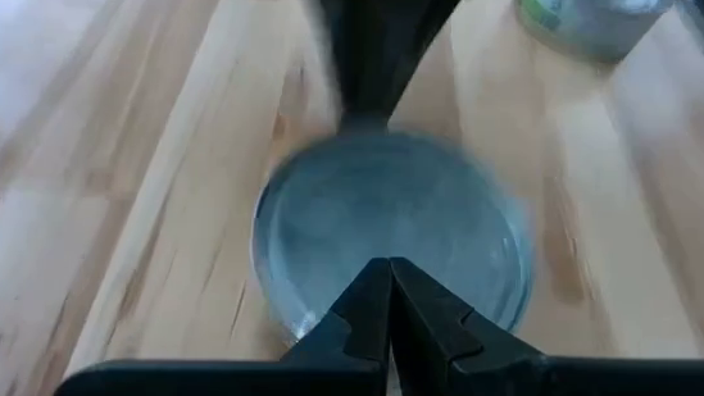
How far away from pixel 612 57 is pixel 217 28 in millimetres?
232

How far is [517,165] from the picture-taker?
19.4 centimetres

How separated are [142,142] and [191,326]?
0.264ft

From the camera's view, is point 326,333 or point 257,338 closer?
point 326,333

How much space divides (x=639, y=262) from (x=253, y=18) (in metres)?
0.220

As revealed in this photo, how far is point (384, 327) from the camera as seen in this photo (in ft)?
0.223

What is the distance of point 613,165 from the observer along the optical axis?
0.669 ft

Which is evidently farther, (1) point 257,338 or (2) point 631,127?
(2) point 631,127

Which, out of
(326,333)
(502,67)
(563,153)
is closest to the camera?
(326,333)

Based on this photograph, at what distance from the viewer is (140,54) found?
19.6cm

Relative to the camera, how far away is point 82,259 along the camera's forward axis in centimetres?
13.9

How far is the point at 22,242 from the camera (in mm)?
139

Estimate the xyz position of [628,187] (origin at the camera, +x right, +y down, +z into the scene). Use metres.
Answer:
(0.133, -0.005, 0.197)

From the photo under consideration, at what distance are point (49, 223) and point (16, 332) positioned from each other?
0.038 m

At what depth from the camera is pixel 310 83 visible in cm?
20.3

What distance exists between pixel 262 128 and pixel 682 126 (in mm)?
230

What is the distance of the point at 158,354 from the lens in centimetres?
12.7

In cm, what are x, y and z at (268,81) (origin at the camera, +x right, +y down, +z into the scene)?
(-4.0, -5.6, 19.9)

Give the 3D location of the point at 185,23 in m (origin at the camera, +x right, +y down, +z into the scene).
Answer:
(-0.085, -0.089, 0.214)

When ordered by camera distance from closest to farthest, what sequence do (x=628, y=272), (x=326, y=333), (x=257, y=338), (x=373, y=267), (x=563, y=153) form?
(x=326, y=333)
(x=373, y=267)
(x=257, y=338)
(x=628, y=272)
(x=563, y=153)

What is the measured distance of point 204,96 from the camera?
0.188 metres

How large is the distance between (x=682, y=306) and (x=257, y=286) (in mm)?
169
